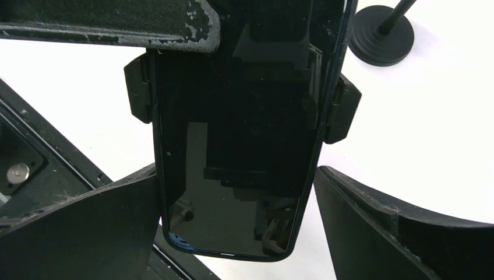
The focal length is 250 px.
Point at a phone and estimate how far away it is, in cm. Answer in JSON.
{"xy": [239, 108], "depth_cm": 10.2}
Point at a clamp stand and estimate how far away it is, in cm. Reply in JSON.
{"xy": [381, 31], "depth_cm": 41.1}
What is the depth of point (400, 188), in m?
0.369
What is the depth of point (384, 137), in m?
0.388
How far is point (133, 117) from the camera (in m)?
0.391
